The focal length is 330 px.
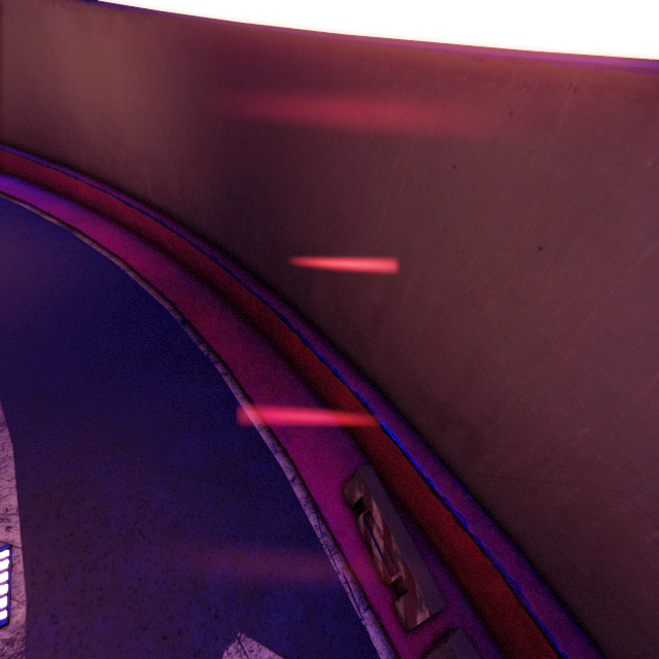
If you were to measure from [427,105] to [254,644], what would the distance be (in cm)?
884

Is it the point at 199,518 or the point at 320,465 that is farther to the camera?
the point at 320,465

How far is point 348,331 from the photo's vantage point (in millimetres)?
8266

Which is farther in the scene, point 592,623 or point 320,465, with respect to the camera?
point 320,465

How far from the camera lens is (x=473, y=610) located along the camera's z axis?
5.86 meters

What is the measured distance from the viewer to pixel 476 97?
4602 mm

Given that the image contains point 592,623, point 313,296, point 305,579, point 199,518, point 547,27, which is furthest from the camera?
point 313,296

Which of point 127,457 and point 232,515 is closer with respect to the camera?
point 232,515

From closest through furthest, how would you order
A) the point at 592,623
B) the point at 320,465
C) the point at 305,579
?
the point at 592,623 < the point at 305,579 < the point at 320,465

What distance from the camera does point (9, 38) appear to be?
13906mm

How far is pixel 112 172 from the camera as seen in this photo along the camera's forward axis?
14844mm

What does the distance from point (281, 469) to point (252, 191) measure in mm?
7672

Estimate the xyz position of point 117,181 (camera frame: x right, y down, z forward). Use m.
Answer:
(-9.61, -6.71, 14.97)

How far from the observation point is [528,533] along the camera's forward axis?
211 inches

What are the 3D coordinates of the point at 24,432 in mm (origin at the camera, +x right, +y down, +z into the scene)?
(-6544, 2218, 7062)

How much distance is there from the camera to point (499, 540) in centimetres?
565

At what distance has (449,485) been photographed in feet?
20.7

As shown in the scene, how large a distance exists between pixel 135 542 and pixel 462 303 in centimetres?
711

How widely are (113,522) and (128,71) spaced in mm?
14134

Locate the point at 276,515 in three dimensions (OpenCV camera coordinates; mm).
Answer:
(-1071, 3755, 6656)

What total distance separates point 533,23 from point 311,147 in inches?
178

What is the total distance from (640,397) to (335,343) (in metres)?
6.13

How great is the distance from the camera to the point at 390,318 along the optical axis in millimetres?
7027
